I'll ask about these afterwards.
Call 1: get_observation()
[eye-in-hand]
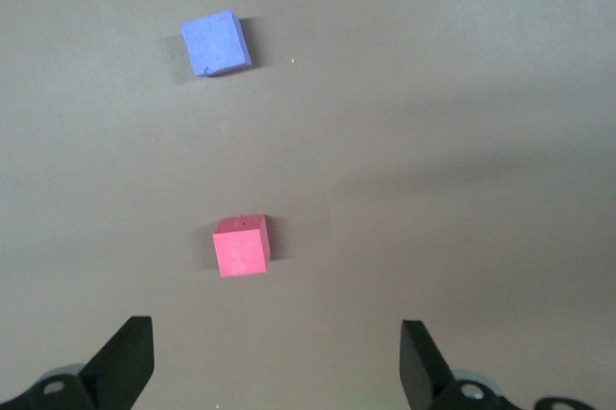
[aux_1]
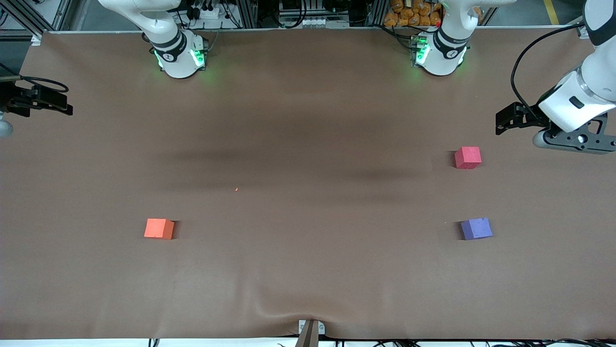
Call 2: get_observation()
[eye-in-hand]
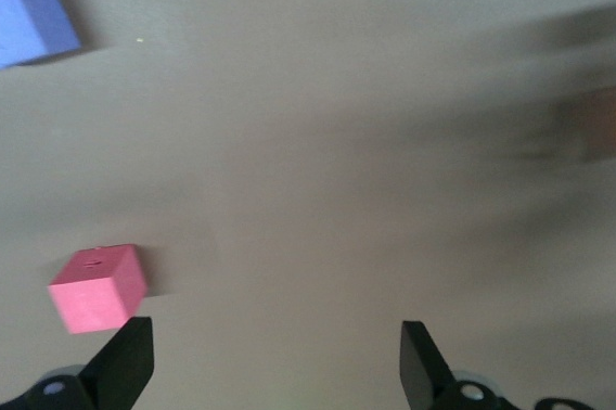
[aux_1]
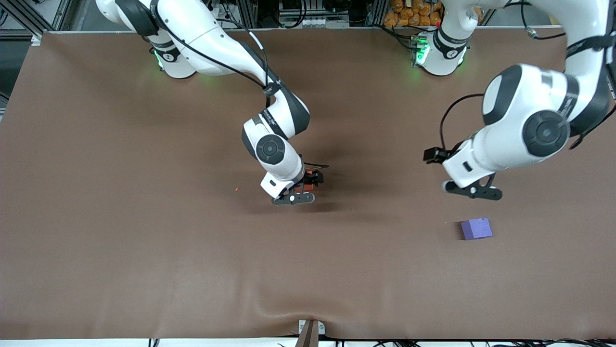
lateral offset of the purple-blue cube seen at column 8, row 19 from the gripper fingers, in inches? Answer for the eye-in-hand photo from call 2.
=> 8.0 inches to the left.
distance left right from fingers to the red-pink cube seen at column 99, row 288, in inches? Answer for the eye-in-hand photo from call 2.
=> 7.2 inches to the left.
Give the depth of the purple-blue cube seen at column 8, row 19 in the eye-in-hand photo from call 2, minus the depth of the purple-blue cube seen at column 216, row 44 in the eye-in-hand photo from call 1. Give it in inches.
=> -6.8 inches.
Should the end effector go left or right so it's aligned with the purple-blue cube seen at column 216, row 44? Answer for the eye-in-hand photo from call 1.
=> Left.
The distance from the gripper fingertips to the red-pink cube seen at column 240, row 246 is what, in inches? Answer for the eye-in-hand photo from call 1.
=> 14.7 inches.
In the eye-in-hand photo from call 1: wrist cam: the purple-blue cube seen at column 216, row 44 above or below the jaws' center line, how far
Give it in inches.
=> 7.6 inches up.
